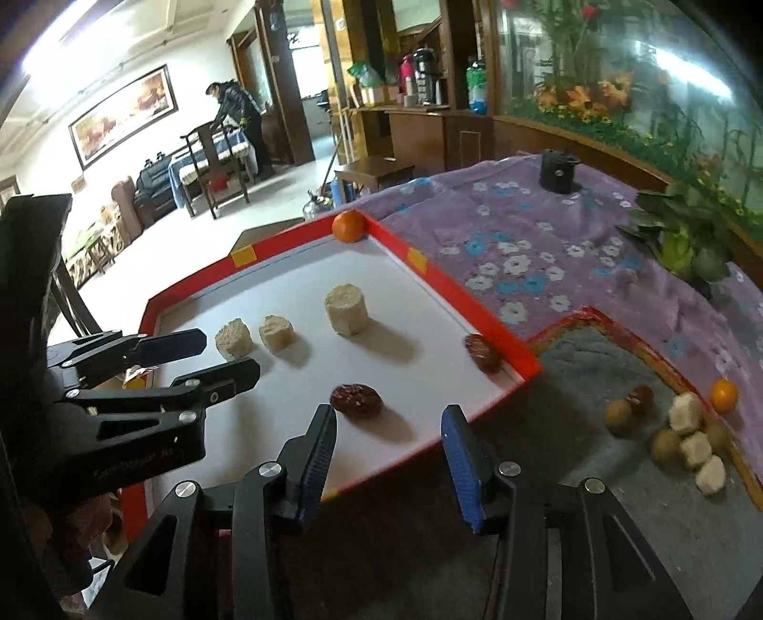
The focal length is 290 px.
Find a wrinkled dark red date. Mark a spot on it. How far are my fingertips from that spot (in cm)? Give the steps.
Where the fingertips would meet: at (387, 420), depth ≈ 12.9 cm
Wrinkled dark red date: at (356, 399), depth ≈ 16.1 cm
Forward = object depth - fingertip depth = 16.1 - 12.9 = 3.2 cm
Right of the fingertips ≈ -1.7 cm
Down from the fingertips ≈ -0.3 cm
Distance = sqrt(forward^2 + right^2 + down^2) = sqrt(3.2^2 + (-1.7)^2 + (-0.3)^2) = 3.6 cm
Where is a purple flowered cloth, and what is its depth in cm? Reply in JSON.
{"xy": [539, 254], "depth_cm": 26.2}
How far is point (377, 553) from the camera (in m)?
0.119
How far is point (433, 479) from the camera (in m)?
0.142
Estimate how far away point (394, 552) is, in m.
0.118
